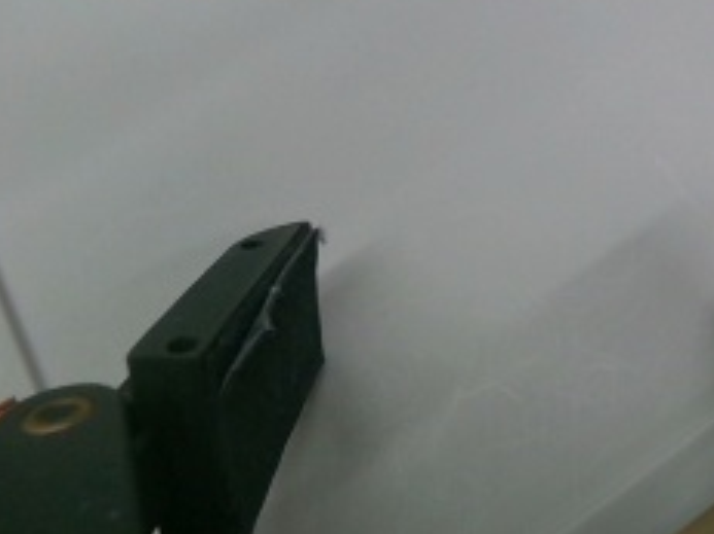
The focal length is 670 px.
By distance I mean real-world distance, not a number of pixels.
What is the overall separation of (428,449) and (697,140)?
0.068 metres

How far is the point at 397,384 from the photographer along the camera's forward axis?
0.330 ft

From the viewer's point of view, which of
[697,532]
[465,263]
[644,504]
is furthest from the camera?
[697,532]

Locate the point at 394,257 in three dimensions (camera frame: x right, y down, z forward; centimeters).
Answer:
(0.6, -0.2, 10.9)

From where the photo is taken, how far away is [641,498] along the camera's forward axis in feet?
0.281

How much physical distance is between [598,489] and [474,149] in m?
0.059

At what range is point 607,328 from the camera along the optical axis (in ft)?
0.315

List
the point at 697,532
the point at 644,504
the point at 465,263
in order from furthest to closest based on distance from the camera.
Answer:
1. the point at 697,532
2. the point at 465,263
3. the point at 644,504

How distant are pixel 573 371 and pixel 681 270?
0.076 feet

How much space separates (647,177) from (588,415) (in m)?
0.041

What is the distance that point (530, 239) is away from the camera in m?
0.105

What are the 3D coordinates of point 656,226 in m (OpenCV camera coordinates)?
(0.048, -0.006, 0.101)

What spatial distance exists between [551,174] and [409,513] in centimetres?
5.8

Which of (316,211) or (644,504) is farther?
(316,211)

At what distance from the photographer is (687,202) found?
101mm

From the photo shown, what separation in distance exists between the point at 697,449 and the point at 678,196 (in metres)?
0.040

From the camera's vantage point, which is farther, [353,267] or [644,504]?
[353,267]

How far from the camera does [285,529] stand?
0.097 metres

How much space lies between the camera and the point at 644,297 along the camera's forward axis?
0.316 ft

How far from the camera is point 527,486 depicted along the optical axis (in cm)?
9.0

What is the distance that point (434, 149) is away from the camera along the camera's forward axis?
118mm

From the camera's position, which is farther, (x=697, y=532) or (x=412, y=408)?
(x=697, y=532)

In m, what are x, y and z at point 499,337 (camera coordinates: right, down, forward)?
(0.021, 0.011, 0.100)
